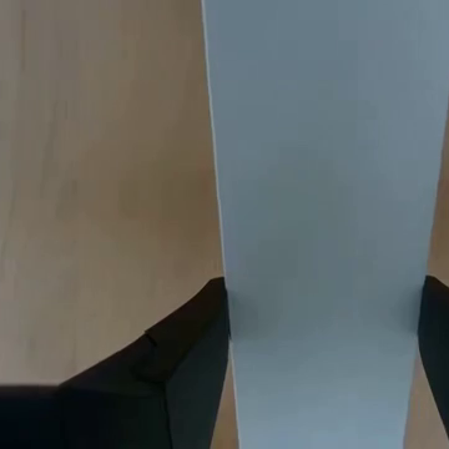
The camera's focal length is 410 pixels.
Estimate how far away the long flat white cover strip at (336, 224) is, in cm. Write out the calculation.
True size ≈ 4.7 cm
Endpoints: (221, 224), (432, 224)
Apparent size = 432 - 221 = 211 px
Distance from the camera = focal length · true size / apparent size = 410 · 4.7 / 211 = 9.1 cm
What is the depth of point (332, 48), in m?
0.08
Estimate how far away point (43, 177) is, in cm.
13.1
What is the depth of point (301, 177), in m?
0.09
